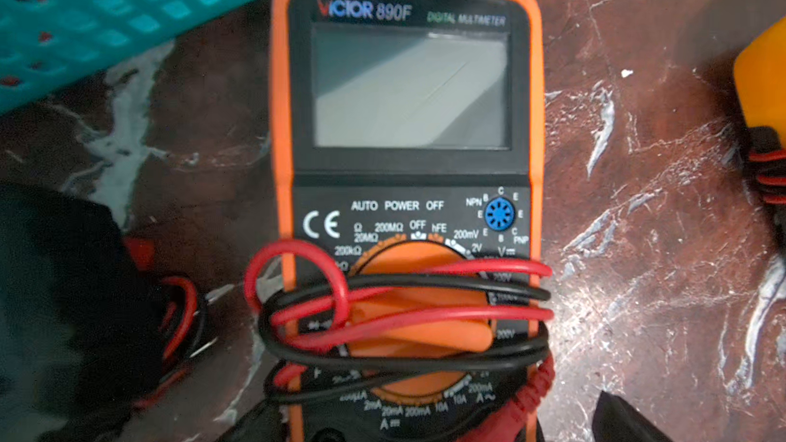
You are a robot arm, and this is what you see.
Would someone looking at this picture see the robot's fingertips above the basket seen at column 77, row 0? no
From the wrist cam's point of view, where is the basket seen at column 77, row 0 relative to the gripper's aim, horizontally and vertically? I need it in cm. left by 9.5 cm, then up by 9.9 cm
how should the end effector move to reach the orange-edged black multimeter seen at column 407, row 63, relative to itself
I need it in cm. left by 0.9 cm, then up by 8.5 cm, then forward by 4.1 cm
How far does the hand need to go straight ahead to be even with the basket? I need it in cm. 3.9 cm
